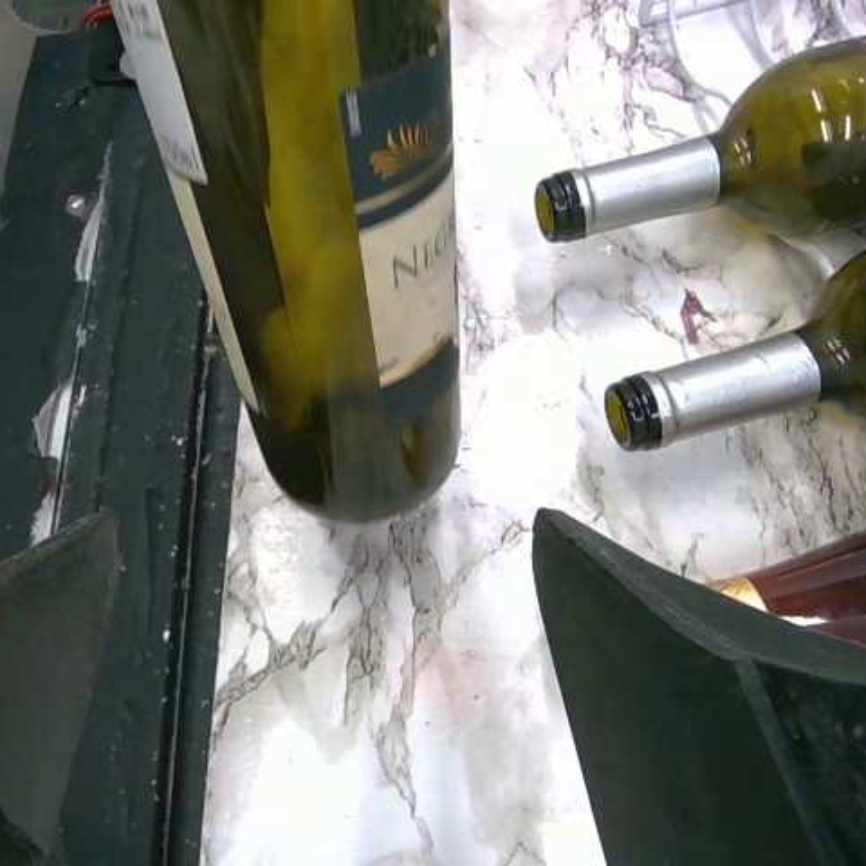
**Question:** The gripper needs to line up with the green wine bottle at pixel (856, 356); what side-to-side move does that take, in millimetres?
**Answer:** right 184 millimetres

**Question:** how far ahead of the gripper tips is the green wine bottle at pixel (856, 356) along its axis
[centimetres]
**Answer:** 9.8 centimetres

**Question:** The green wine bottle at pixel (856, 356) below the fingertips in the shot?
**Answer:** no

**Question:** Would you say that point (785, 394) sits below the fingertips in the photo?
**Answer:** no

